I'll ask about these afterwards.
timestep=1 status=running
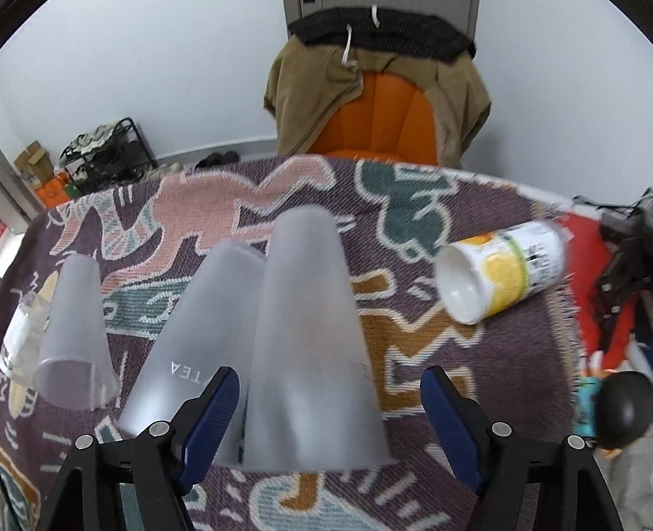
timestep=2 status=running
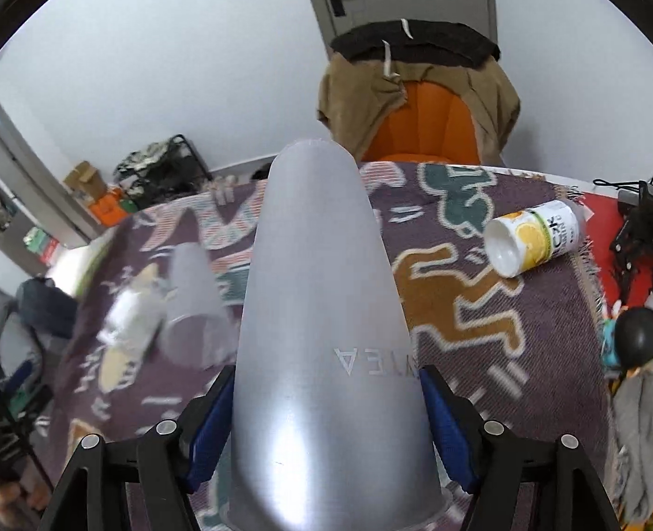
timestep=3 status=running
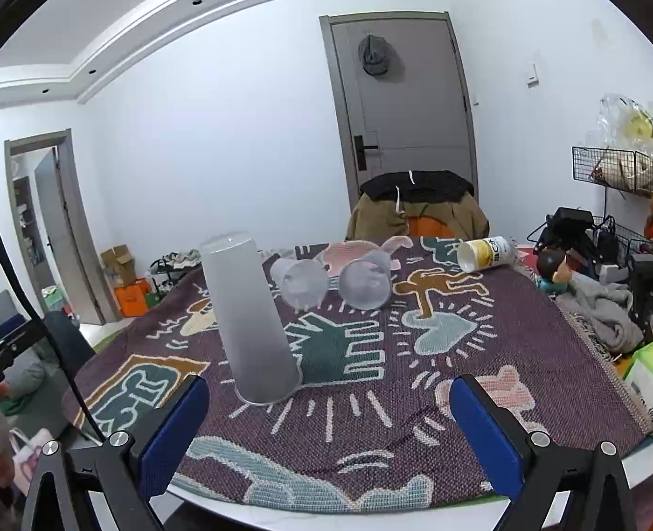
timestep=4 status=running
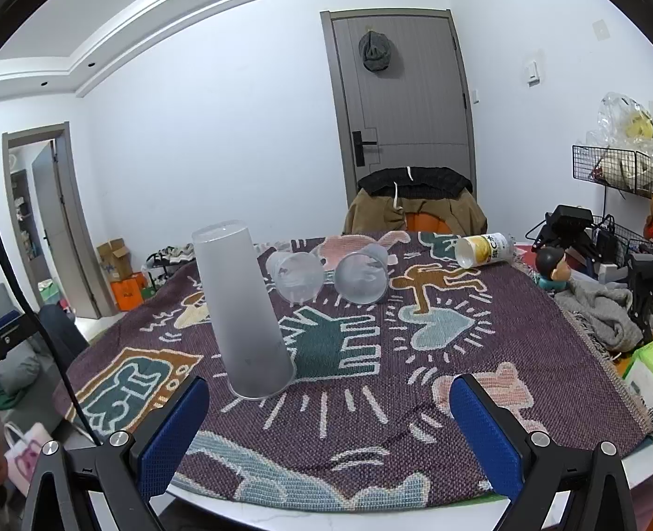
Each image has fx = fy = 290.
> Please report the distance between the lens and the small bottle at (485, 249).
49.8 centimetres
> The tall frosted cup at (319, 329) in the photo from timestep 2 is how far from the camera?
9.4 centimetres
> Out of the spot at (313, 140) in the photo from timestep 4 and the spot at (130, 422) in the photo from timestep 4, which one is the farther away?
the spot at (313, 140) in the photo from timestep 4
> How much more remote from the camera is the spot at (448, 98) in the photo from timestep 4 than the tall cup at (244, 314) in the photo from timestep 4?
126.4 centimetres
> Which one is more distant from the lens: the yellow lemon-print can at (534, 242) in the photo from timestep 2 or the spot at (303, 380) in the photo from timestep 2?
the yellow lemon-print can at (534, 242) in the photo from timestep 2
